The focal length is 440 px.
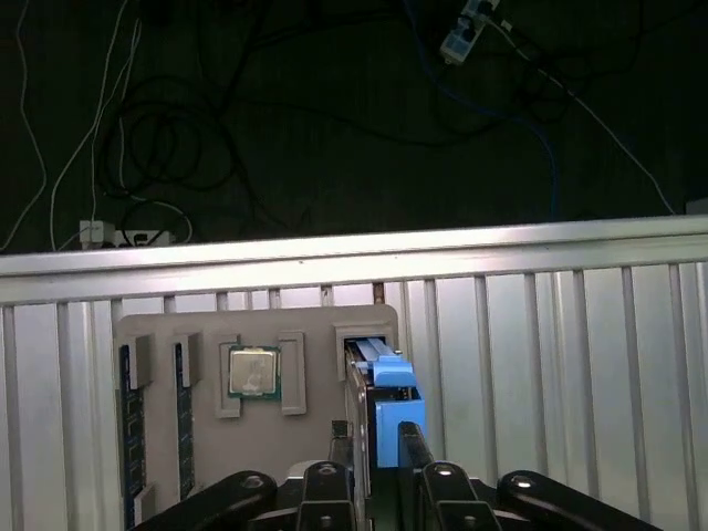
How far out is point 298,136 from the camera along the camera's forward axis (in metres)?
1.174

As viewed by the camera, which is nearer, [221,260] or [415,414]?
[415,414]

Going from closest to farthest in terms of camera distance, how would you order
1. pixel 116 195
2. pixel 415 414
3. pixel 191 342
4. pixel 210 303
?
pixel 415 414
pixel 191 342
pixel 210 303
pixel 116 195

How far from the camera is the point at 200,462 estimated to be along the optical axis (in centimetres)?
32.1

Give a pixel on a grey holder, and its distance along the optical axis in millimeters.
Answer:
(166, 332), 323 millimeters

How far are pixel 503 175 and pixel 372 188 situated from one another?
0.365 m

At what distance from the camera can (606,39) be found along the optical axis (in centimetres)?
121.2

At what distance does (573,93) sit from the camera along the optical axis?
1.208 meters

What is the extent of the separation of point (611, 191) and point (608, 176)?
0.144ft

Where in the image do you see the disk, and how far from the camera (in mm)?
(387, 389), 184 mm

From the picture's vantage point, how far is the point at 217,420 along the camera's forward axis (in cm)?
32.3

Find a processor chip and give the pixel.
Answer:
(252, 372)

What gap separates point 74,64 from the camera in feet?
3.846

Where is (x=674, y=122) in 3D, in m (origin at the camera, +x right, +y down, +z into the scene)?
(0.904, -0.421, 1.221)

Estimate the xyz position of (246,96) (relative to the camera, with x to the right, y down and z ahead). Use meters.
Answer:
(-0.290, -0.469, 1.172)

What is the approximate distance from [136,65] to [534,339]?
4.143 feet

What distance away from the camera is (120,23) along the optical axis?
3.853 ft

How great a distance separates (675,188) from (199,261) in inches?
54.03

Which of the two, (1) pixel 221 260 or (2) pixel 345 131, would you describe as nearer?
(1) pixel 221 260

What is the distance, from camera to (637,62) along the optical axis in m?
1.217
